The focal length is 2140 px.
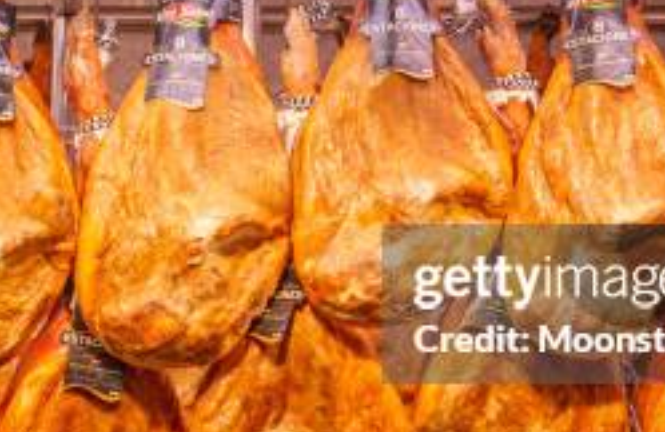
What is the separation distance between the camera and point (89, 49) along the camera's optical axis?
11.7 ft

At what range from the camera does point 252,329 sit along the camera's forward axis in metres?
3.48

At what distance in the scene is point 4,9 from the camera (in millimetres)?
3387

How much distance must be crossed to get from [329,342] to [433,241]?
289mm

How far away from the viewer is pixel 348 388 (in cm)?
350

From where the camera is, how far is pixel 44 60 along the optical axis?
392cm

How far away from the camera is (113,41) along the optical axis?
12.0 ft

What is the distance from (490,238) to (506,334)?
151 mm

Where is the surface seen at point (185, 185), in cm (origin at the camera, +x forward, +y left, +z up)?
(332, 23, 5)

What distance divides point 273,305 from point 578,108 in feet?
1.91

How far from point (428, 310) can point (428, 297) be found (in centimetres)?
2

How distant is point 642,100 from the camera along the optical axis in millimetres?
3388

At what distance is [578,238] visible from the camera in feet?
10.9

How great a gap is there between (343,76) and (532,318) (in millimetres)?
495

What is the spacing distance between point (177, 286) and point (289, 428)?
1.10 feet

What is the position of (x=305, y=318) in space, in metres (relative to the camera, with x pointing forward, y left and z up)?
(3.49, 0.04, -0.17)

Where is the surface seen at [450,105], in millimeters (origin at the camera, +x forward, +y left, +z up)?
(3412, -186, 176)

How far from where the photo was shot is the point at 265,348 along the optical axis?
3.48 metres
